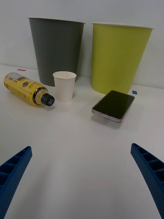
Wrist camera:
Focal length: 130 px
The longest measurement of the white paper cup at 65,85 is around 10.2 centimetres.
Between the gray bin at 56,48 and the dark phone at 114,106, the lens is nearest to the dark phone.
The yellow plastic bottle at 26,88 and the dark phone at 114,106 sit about 24.9 centimetres from each other.
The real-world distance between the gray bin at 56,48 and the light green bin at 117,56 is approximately 20.7 centimetres.
